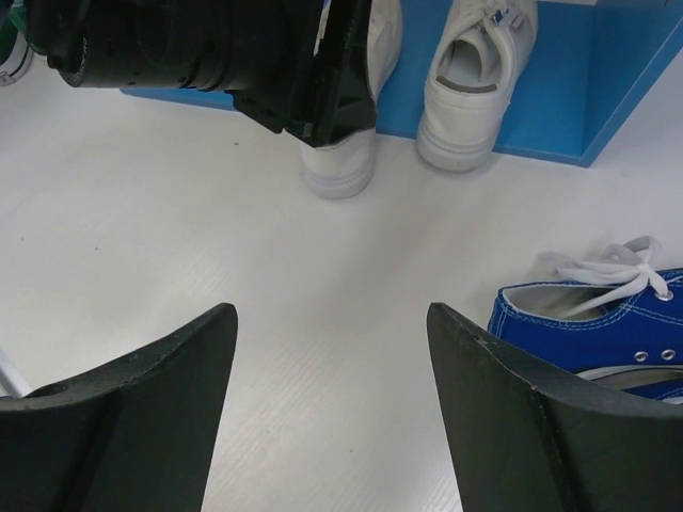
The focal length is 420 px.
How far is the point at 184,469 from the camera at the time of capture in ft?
0.324

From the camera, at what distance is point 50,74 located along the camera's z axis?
0.509 meters

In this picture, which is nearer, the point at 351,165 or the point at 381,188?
the point at 351,165

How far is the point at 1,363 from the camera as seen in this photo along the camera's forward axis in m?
0.374

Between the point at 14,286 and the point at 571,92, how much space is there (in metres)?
0.577

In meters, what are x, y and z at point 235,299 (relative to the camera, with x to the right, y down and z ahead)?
(-0.095, 0.035, 0.373)

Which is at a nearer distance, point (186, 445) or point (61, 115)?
point (186, 445)

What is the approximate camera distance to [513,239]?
1.204 feet

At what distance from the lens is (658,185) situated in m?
0.372

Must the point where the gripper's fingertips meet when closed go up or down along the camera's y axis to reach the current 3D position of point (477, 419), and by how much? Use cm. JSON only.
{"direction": "down", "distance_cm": 1.8}

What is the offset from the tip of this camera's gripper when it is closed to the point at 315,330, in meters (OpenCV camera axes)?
(-0.018, 0.040, 0.206)

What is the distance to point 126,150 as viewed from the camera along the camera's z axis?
45.1cm

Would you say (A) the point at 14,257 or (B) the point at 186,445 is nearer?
(B) the point at 186,445

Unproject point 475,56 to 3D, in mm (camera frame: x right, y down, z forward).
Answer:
(121, -183, 374)

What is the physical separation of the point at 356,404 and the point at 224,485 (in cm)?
11.8

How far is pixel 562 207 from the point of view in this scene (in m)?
0.374

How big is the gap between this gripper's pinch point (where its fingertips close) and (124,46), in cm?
13.8

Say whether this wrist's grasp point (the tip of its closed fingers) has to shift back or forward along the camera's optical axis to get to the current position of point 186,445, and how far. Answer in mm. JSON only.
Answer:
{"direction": "back", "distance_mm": 49}

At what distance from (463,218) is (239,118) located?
0.850ft

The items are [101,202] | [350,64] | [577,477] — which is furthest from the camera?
[101,202]

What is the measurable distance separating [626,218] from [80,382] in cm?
41.8

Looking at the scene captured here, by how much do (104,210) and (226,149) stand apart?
0.139m

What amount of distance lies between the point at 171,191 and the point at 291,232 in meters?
0.138

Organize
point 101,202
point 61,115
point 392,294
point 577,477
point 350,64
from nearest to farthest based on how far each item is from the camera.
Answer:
point 577,477 < point 350,64 < point 392,294 < point 101,202 < point 61,115

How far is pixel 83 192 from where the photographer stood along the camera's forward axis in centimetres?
43.6

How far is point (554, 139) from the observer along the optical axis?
0.389m

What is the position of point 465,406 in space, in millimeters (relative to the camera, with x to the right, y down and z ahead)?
(32, 38, 107)
